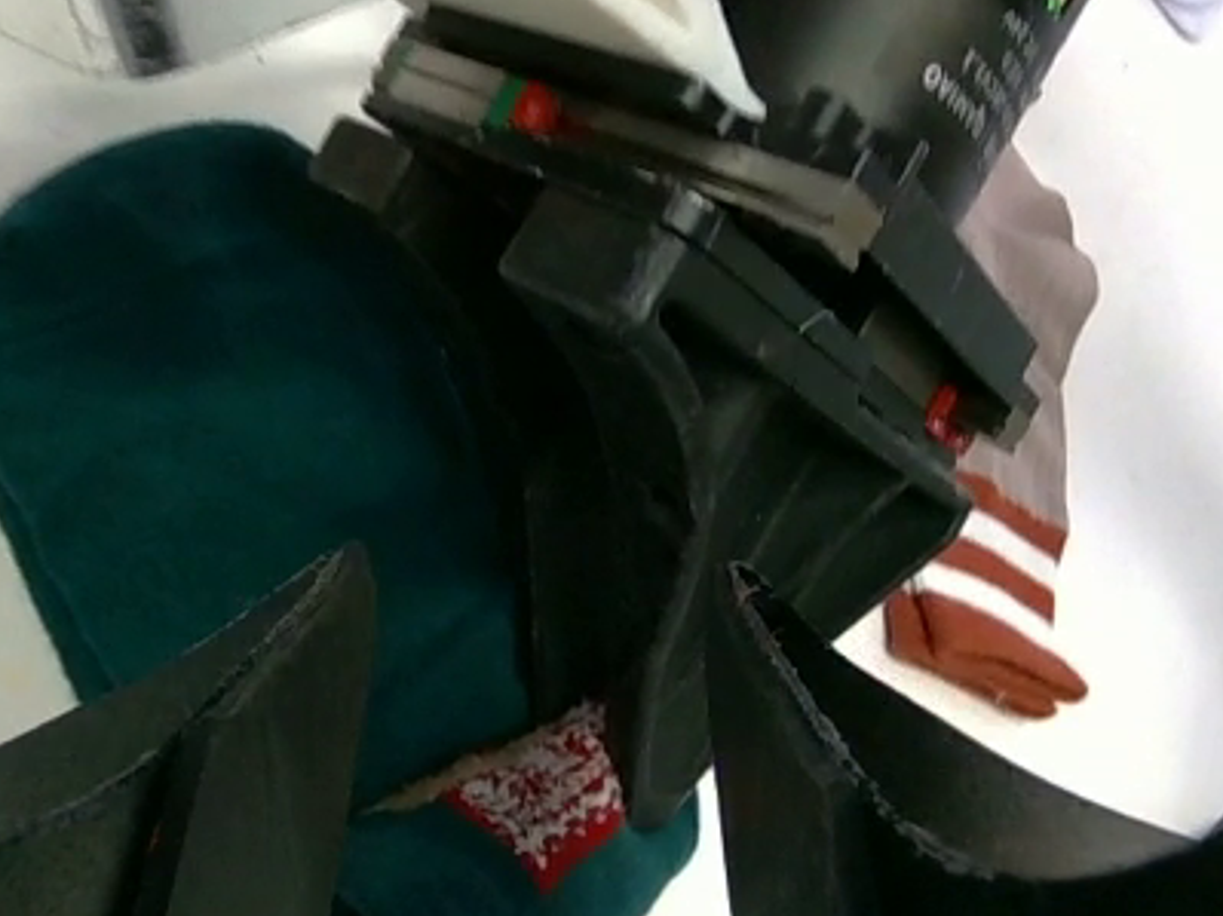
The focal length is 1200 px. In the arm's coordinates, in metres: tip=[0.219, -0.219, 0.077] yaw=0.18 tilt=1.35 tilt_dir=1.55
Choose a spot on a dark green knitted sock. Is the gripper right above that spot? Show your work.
Dark green knitted sock: at (203, 390)
Where the gripper would land: (280, 663)
Gap right in the picture ≈ -0.020 m
Gap up in the picture ≈ 0.041 m
Picture right, in the arm's axes = (cos(yaw), sin(yaw)) = (cos(0.18), sin(0.18)) = (0.984, 0.179)
Picture up, in the arm's axes = (-sin(yaw), cos(yaw)) = (-0.179, 0.984)
Move = gap right × picture right + gap up × picture up = -0.020 × (0.984, 0.179) + 0.041 × (-0.179, 0.984) = (-0.027, 0.037) m
Goal = tip + move = (0.219, -0.219) + (-0.027, 0.037) = (0.192, -0.182) m
Distance to move = √((-0.027)² + 0.037²) = 0.046 m
Lined up (within 0.02 m)? 0.046 ≥ 0.02, so no
